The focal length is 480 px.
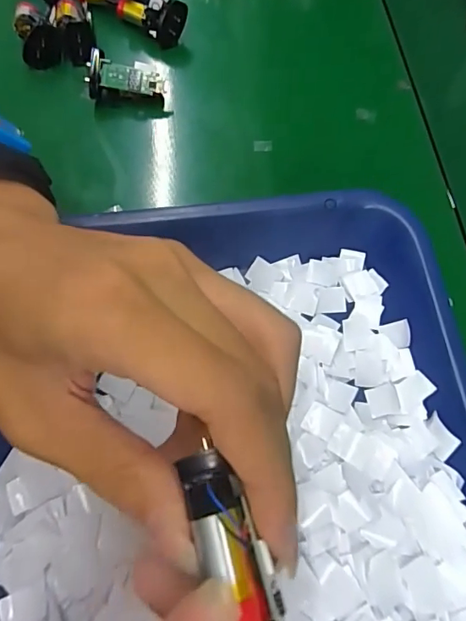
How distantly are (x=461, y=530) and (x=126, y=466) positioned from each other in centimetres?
16.8

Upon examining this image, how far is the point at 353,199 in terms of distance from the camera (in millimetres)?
270

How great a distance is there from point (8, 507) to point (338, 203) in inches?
8.75

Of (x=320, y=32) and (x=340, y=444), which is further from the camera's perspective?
(x=320, y=32)

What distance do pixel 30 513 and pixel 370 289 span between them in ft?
0.673

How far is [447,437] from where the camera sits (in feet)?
0.784

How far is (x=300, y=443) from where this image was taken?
0.818 ft

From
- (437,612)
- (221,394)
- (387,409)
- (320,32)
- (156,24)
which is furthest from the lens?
(320,32)

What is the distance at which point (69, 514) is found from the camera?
9.64 inches

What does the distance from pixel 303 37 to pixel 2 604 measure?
54.1cm

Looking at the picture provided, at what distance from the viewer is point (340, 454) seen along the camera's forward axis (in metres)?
0.239

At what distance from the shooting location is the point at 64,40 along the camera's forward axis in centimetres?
32.3

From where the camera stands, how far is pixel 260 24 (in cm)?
50.1

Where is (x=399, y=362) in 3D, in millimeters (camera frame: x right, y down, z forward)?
(91, 27, 261)

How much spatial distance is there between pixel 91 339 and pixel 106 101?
0.889 feet

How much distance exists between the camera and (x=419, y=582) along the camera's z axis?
0.222 metres

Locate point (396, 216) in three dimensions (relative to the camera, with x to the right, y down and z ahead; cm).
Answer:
(9.4, -5.5, 26.5)

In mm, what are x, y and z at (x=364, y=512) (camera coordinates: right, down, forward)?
(60, 88, 227)

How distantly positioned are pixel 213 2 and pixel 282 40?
0.130m

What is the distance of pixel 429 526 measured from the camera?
22.9 cm

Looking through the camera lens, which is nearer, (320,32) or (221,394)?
(221,394)

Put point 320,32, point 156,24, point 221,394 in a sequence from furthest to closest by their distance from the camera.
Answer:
point 320,32 → point 156,24 → point 221,394
